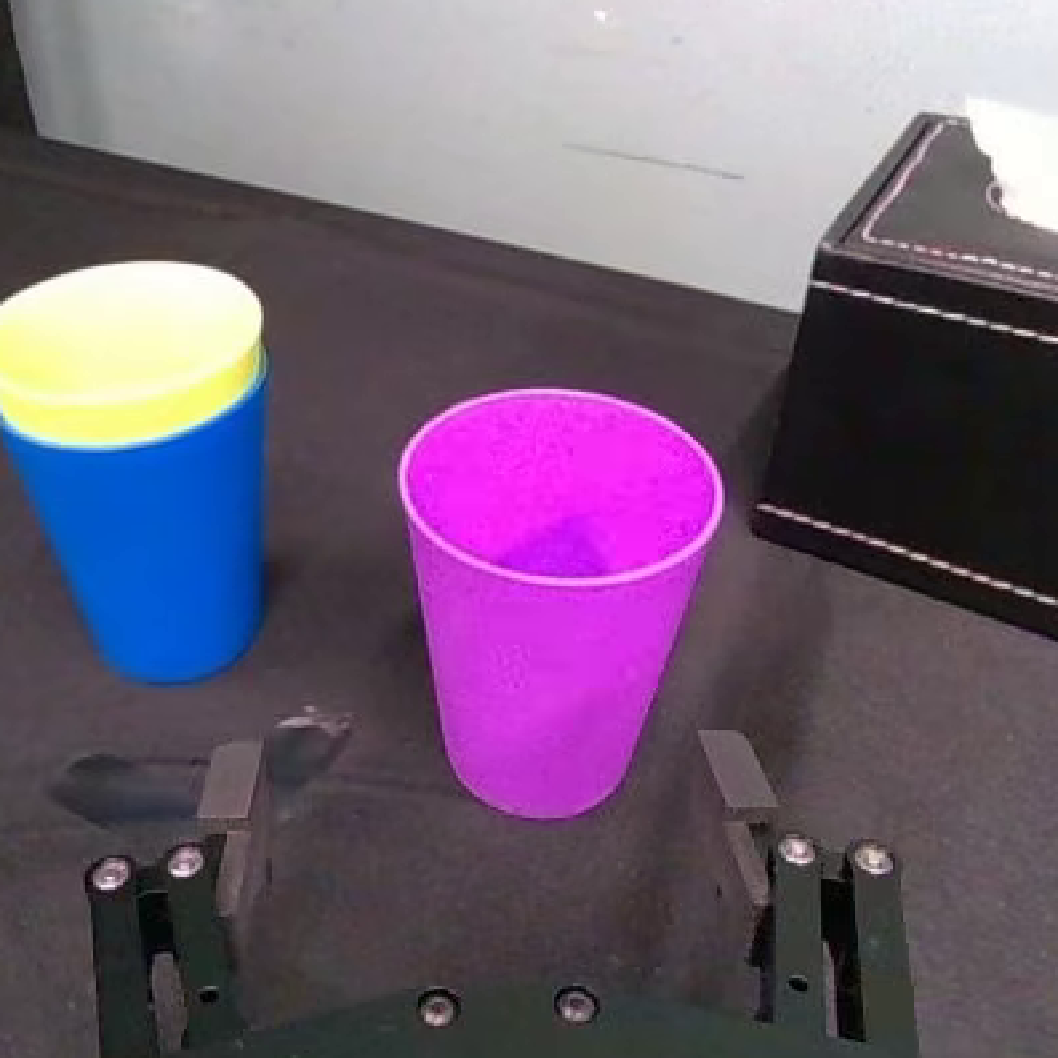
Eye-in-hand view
Do you know how wide the purple cup at (563,595) is?
A) 3.1 centimetres B) 1.8 centimetres C) 5.5 centimetres
Answer: C) 5.5 centimetres
How far does the purple cup at (563,595) extend at its longest?
A) 18.9 centimetres B) 4.5 centimetres C) 9.2 centimetres D) 39.0 centimetres
Answer: C) 9.2 centimetres
Estimate the distance that separates the yellow-green cup at (115,350) and the tissue box at (1016,435).
A) 80.1 centimetres B) 22.4 centimetres C) 151.4 centimetres D) 42.4 centimetres
Answer: B) 22.4 centimetres
What is the depth value of the tissue box?
A) 17.0 centimetres B) 39.4 centimetres C) 25.9 centimetres D) 11.2 centimetres
Answer: C) 25.9 centimetres
What's the range from the camera to the blue cup at (150,542)?
A) 32.9 centimetres B) 16.8 centimetres C) 12.0 centimetres D) 23.5 centimetres
Answer: D) 23.5 centimetres
